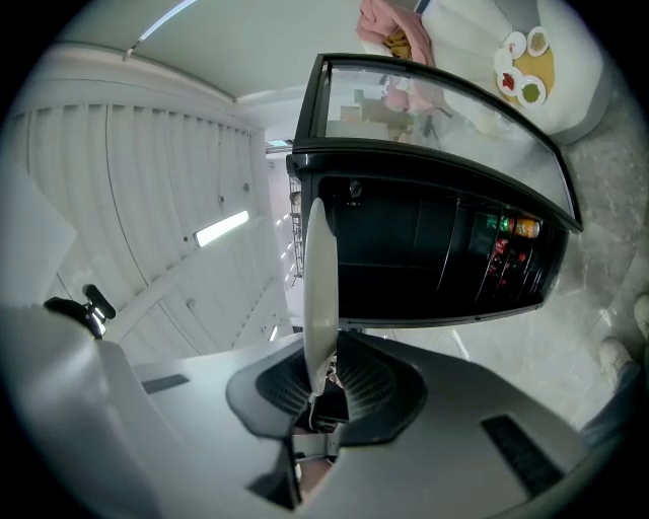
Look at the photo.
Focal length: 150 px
What distance separates point (198, 222) from the camera?
A) 1.71m
B) 2.64m
Answer: A
For this image, determine the depth of point (251, 201).
A) 2.97m
B) 4.87m
C) 1.81m
Answer: A
Range to point (253, 152)?
A) 4.33m
B) 2.72m
Answer: B
camera to point (232, 327) longer than camera to point (288, 274)?
A) No
B) Yes
Answer: A
How far from the camera would you say point (236, 297) is?
A) 2.57m
B) 0.75m
C) 0.41m
D) 1.39m
Answer: A
What's the depth to point (289, 276)?
A) 9.20m
B) 17.91m
C) 4.72m
Answer: C
